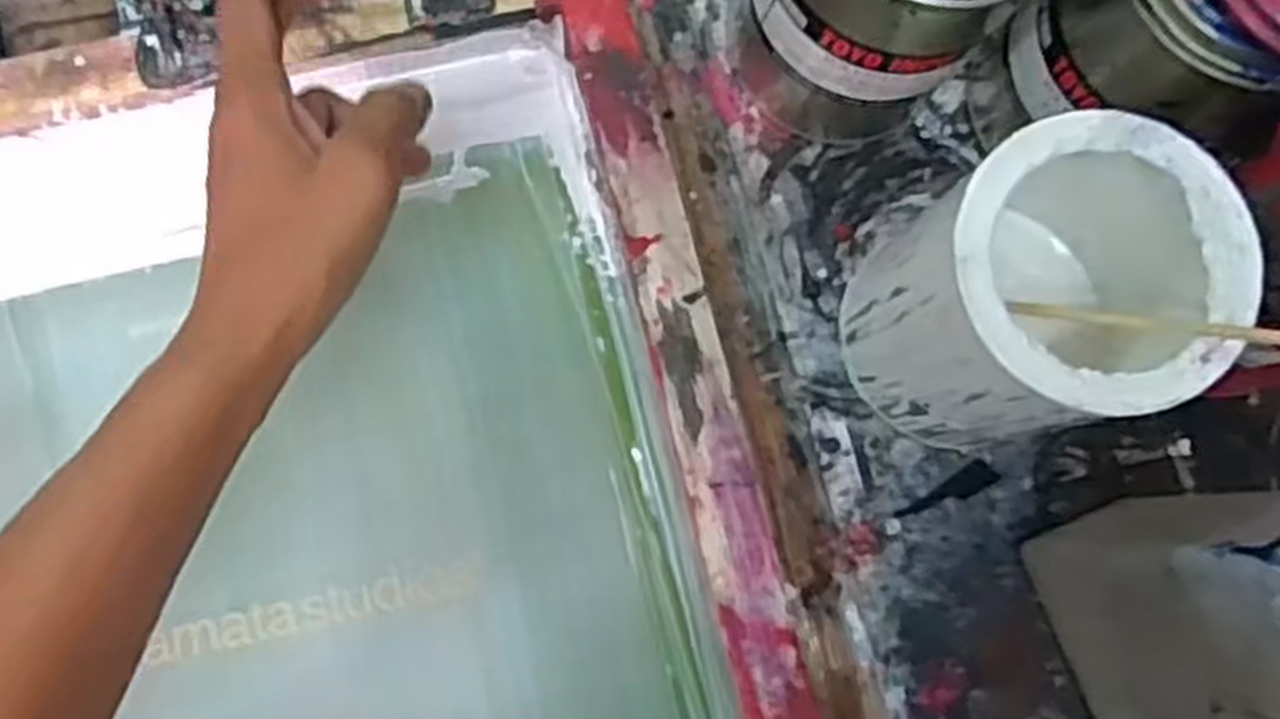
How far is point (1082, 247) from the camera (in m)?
0.41
